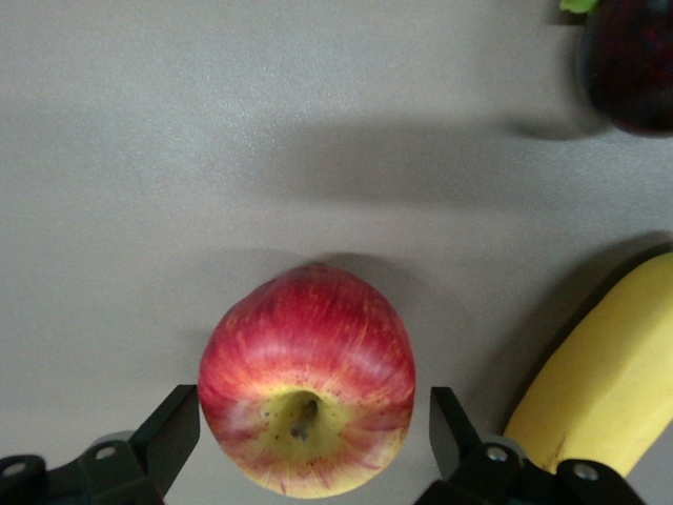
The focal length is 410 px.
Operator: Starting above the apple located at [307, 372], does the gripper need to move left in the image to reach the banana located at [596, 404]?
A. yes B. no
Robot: B
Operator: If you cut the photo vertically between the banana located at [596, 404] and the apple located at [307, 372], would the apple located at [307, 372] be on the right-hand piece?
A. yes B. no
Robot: B
